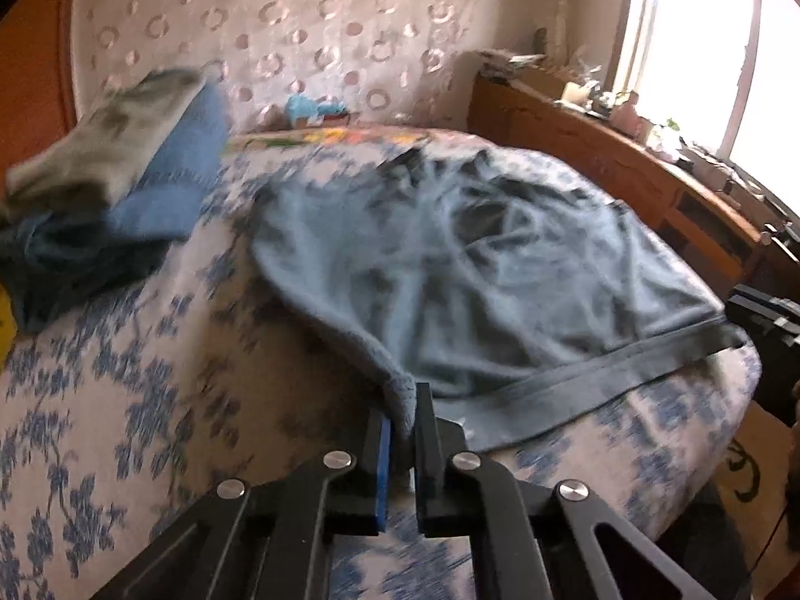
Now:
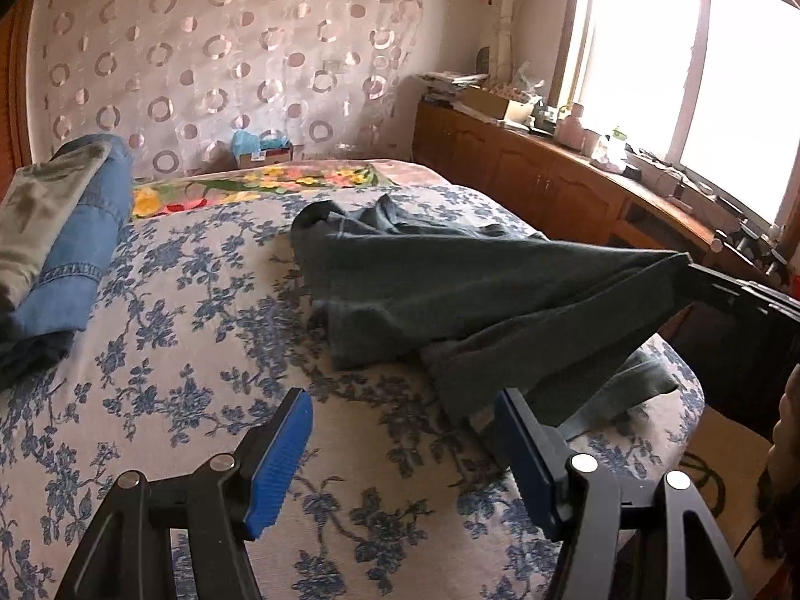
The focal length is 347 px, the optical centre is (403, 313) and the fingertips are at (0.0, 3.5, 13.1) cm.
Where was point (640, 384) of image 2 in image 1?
[716, 335]
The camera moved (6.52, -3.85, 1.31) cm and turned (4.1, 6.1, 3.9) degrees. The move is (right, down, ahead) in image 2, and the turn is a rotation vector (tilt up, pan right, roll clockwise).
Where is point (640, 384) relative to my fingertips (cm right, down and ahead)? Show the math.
In image 1: (716, 335)
Lens distortion: too large to triangulate
Depth ≈ 21.5 cm
Right of the camera ≈ 18.1 cm
Down from the camera ≈ 5.4 cm
From the fingertips = (right, down, depth) − fingertips = (18.1, 5.4, 21.5) − (0.0, 3.5, 13.1) = (18.1, 1.9, 8.4) cm
Is that point where the fingertips would close? no
